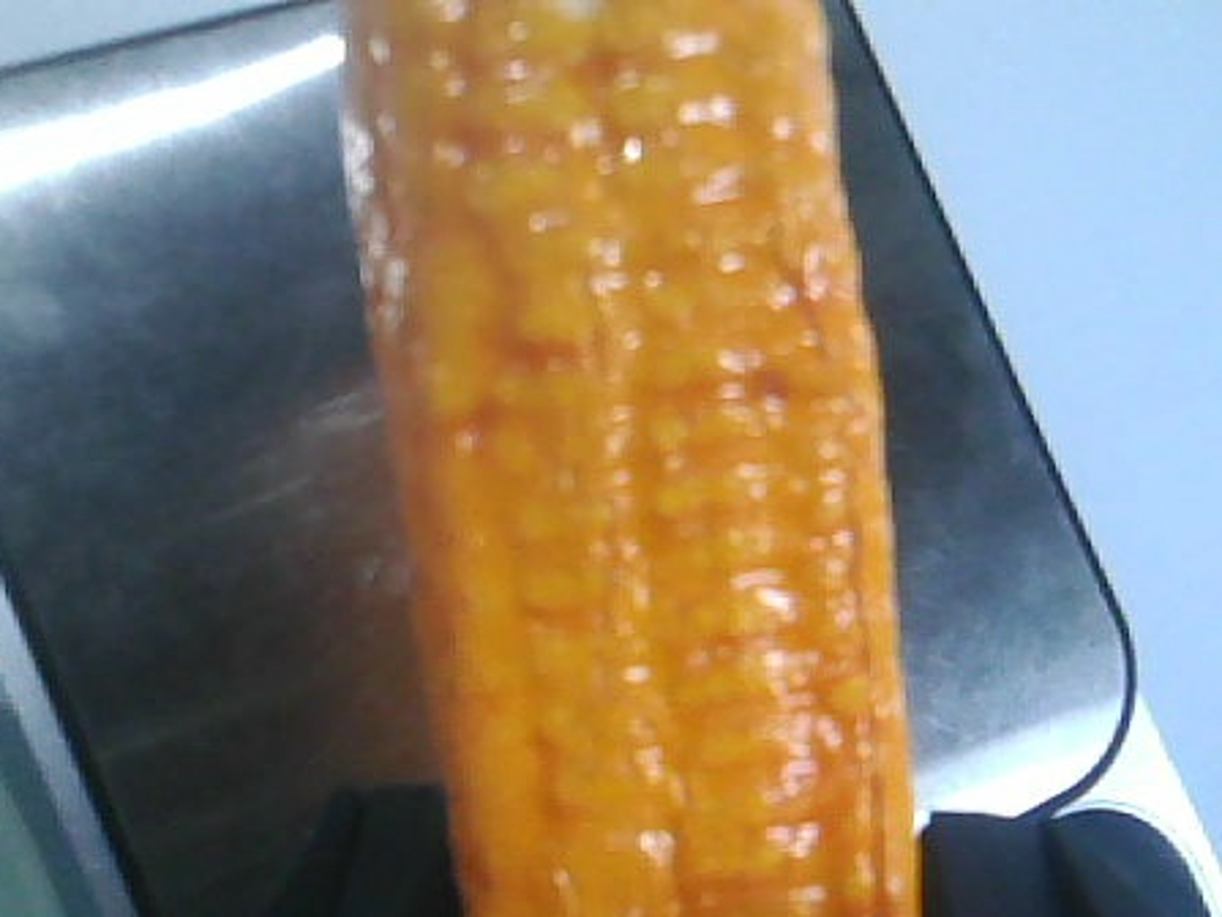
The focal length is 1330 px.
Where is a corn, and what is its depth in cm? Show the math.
Pixel: (626, 353)
Endpoints: (423, 641), (890, 574)
Size in pixels = sqrt((890 - 423)**2 + (641 - 574)**2) = 472 px
Real size ~ 3.1 cm
Distance = focal length * real size / size in pixels = 1330 * 3.1 / 472 = 8.7 cm
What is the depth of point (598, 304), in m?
0.084
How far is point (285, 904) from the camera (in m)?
0.095
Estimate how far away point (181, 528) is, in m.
0.160
